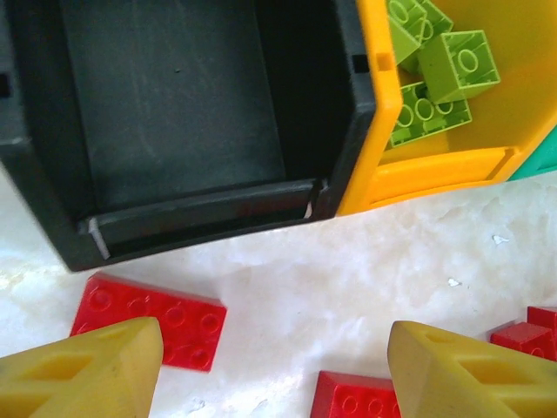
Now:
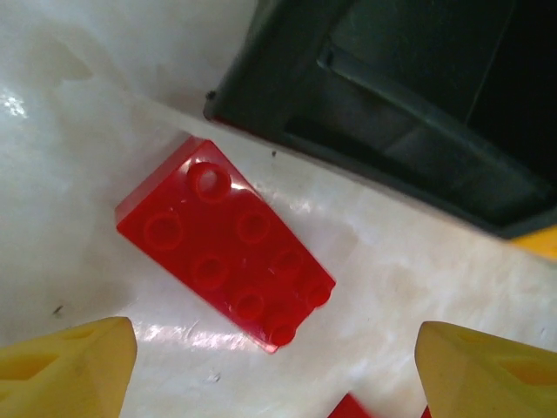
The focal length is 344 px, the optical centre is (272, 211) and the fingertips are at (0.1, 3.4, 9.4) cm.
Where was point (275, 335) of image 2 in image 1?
[200, 361]
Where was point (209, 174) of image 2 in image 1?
[99, 295]
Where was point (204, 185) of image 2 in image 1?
[99, 302]
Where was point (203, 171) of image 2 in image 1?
[92, 296]
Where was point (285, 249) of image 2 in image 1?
[167, 309]
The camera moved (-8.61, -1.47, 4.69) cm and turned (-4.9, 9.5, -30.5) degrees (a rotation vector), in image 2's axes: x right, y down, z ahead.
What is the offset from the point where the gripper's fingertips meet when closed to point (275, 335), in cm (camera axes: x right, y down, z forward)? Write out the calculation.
Match in image 1: (200, 361)
Lens distortion: small
Corrected for the turn = (200, 361) rotated by (4.9, -9.5, 30.5) degrees = (80, 263)
Disparity in x = 80 - 275 = -195 px
Pixels from centre = 80 - 272 = -192 px
Depth = (focal length * move right - pixels from centre * move ahead) / disparity = (344 * (-8.61) - (-192) * 4.69) / (-195) = (-2961.84 - (-900.48)) / (-195) = -2061.36 / (-195) = 10.6 cm
Right of the camera = (x - centre x) * depth / focal length = (275 - 272) * 10.6 / 344 = 0.1 cm
Down from the camera = (y - centre y) * depth / focal length = (335 - 211) * 10.6 / 344 = 3.8 cm
Offset = (right, down, depth) - fingertips = (0.1, 3.8, 10.6) - (0.1, 3.4, 9.4) = (0.0, 0.4, 1.2) cm
Would closing now pinch that exact spot? maybe
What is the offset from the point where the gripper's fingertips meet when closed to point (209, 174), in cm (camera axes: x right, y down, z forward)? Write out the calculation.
Match in image 1: (99, 295)
Lens distortion: small
Corrected for the turn = (99, 295) rotated by (4.9, -9.5, 30.5) degrees = (10, 148)
Disparity in x = 10 - 209 = -199 px
Pixels from centre = 10 - 272 = -262 px
Depth = (focal length * move right - pixels from centre * move ahead) / disparity = (344 * (-8.61) - (-262) * 4.69) / (-199) = (-2961.84 - (-1228.78)) / (-199) = -1733.06 / (-199) = 8.7 cm
Right of the camera = (x - centre x) * depth / focal length = (209 - 272) * 8.7 / 344 = -1.6 cm
Down from the camera = (y - centre y) * depth / focal length = (174 - 211) * 8.7 / 344 = -0.9 cm
Offset = (right, down, depth) - fingertips = (-1.6, -0.9, 8.7) - (0.1, 3.4, 9.4) = (-1.7, -4.3, -0.7) cm
Would closing now pinch that exact spot? no
